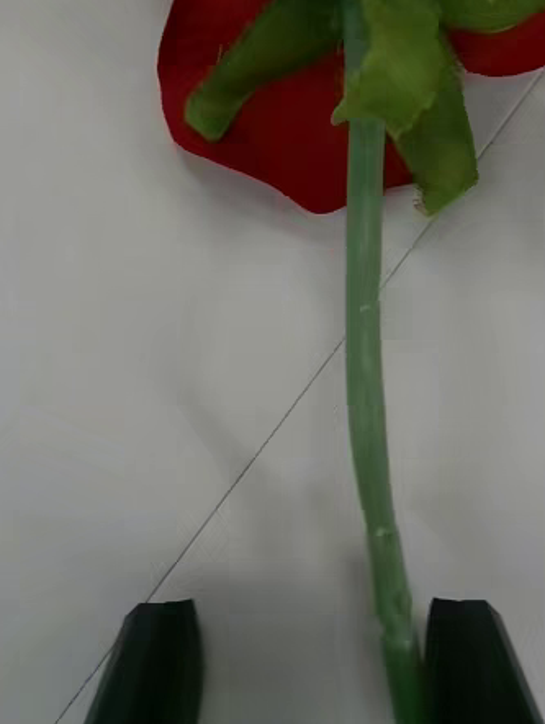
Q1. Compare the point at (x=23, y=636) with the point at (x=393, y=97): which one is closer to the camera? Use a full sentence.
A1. Of the point at (x=393, y=97) and the point at (x=23, y=636), the one nearer the lens is the point at (x=393, y=97).

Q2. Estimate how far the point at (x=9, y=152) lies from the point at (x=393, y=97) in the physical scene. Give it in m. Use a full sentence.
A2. Taking depth into account, the point at (x=393, y=97) and the point at (x=9, y=152) are 0.072 m apart.

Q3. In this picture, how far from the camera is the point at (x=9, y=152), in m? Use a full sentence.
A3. The photo places the point at (x=9, y=152) at a depth of 0.113 m.

